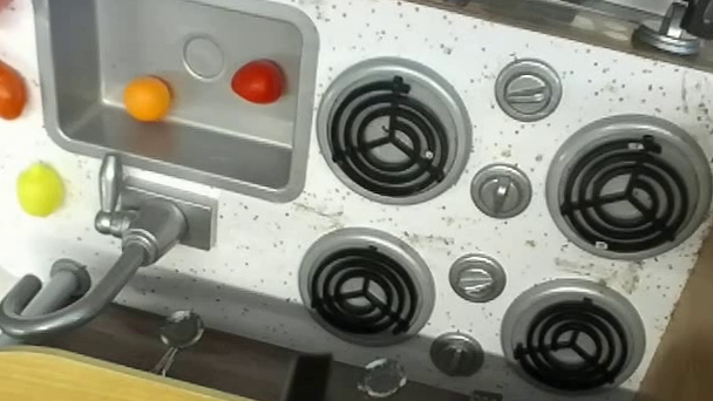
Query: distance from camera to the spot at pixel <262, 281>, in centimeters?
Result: 82.6 centimeters
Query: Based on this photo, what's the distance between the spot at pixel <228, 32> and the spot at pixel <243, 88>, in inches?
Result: 1.9 inches
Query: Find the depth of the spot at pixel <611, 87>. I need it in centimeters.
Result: 62.1 centimeters
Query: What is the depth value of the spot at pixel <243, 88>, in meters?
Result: 0.760 meters
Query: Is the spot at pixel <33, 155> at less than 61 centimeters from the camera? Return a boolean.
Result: false
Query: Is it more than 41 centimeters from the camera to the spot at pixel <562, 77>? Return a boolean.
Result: true
